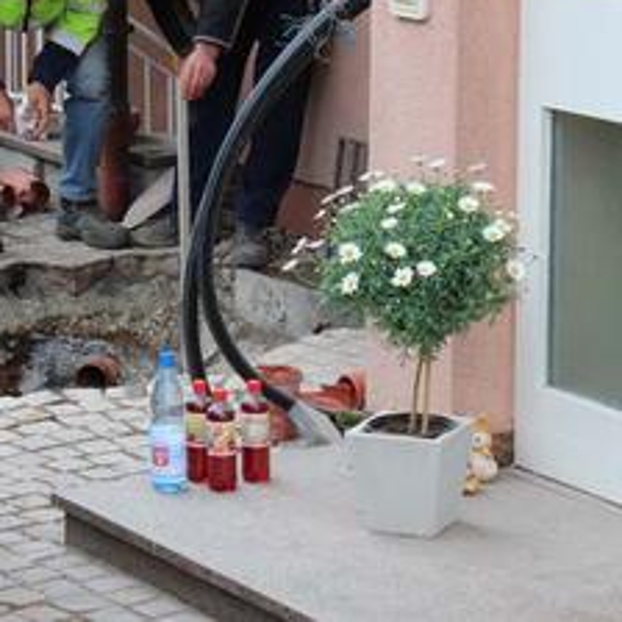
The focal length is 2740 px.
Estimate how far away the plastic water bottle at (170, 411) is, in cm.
699.6
